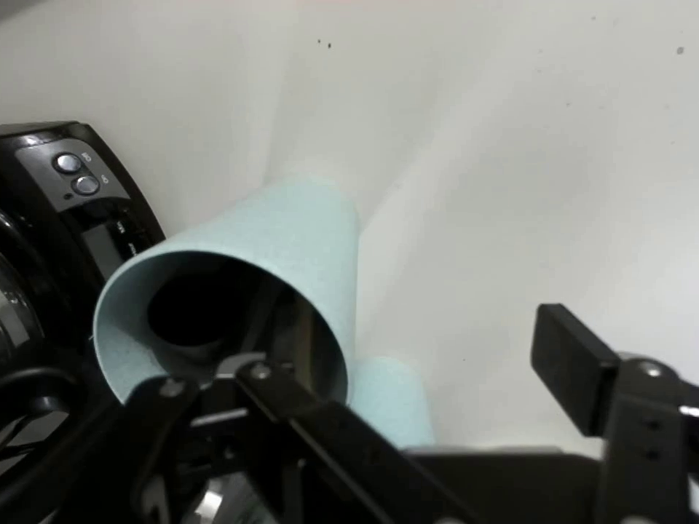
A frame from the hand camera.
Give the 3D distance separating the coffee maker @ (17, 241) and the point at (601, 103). The estimated distance from the point at (601, 103) to the coffee maker @ (17, 241) is 27.8 cm.
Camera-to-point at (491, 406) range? The range from the camera to the point at (491, 406) is 31.9 cm.
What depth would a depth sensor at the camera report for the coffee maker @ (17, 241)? The coffee maker @ (17, 241) has a depth from the camera of 25.3 cm.
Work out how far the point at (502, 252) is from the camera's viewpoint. The distance from the camera to the point at (502, 252) is 27.6 cm.
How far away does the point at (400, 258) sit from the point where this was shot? The distance from the camera to the point at (400, 258) is 28.6 cm.
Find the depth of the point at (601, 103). The range from the camera to the point at (601, 103) is 23.8 cm.
